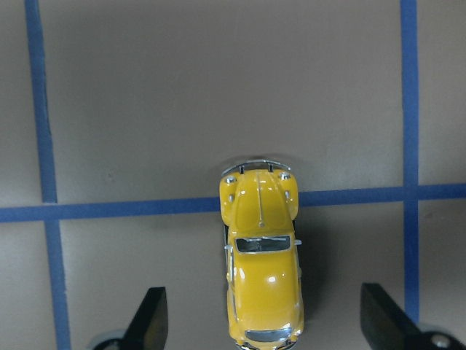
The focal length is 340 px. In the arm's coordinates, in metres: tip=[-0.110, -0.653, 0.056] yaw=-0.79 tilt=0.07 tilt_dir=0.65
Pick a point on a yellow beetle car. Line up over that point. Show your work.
Yellow beetle car: pixel (262, 270)
Spot straight below the gripper: (257, 277)
Error right in the image: about 0.004 m
Error up in the image: about 0.004 m
Image right, in the arm's axes = (cos(yaw), sin(yaw)) = (cos(-0.79), sin(-0.79)) = (0.704, -0.710)
Image up, in the arm's axes = (-sin(yaw), cos(yaw)) = (0.710, 0.704)
Move = error right * image right + error up * image up = 0.004 * (0.704, -0.710) + 0.004 * (0.710, 0.704) = (0.006, 0.000) m
New position = tip + move = (-0.110, -0.653) + (0.006, 0.000) = (-0.104, -0.653) m
Distance to move = sqrt(0.006^2 + 0.000^2) = 0.006 m
Lined up before moving (within 0.02 m)? 0.006 < 0.02, so yes
